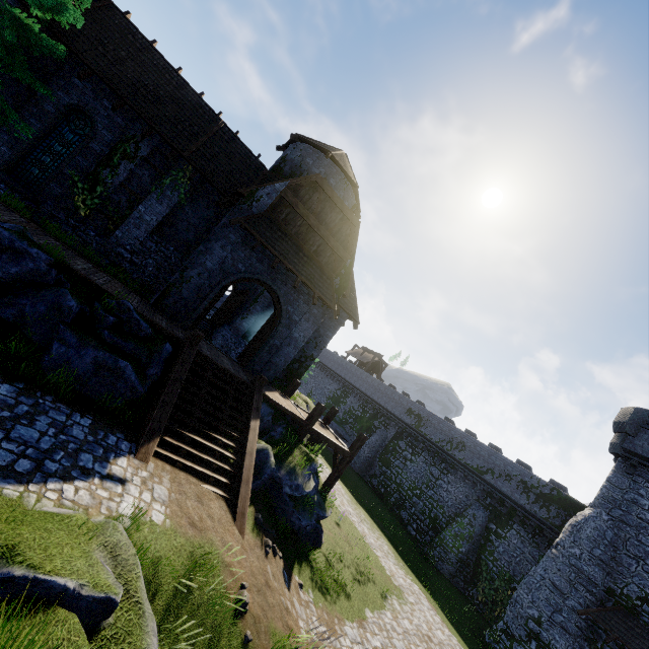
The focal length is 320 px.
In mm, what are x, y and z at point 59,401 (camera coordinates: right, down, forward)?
(-5966, 1723, 7301)

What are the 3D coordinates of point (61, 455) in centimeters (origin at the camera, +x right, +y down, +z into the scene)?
(-483, 241, 596)

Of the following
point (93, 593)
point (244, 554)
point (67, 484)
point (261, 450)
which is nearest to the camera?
point (93, 593)

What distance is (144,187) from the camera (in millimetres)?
14492

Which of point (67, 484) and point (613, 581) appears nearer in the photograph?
point (67, 484)

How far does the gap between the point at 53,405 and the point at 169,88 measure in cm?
1486

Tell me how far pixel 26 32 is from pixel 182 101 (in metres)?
5.75

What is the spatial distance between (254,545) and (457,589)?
918 inches

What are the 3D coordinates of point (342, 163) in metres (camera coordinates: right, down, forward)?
(1.02, -9.27, 18.72)

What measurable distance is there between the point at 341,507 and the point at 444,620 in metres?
7.55

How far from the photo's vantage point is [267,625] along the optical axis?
7.25 m

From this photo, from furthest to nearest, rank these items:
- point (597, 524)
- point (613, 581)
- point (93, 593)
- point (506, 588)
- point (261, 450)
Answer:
1. point (506, 588)
2. point (597, 524)
3. point (613, 581)
4. point (261, 450)
5. point (93, 593)

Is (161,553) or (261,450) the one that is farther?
(261,450)

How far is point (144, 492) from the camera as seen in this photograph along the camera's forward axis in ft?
22.0

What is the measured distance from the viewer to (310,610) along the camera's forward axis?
10109 mm

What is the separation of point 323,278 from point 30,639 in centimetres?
1387

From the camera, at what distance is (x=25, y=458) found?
212 inches

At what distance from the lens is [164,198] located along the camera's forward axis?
48.3 ft

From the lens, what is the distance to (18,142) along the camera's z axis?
41.0 ft

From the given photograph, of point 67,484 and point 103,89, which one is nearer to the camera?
point 67,484

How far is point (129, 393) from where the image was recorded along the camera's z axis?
342 inches

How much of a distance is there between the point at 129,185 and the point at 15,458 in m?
12.7

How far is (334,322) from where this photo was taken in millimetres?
19969
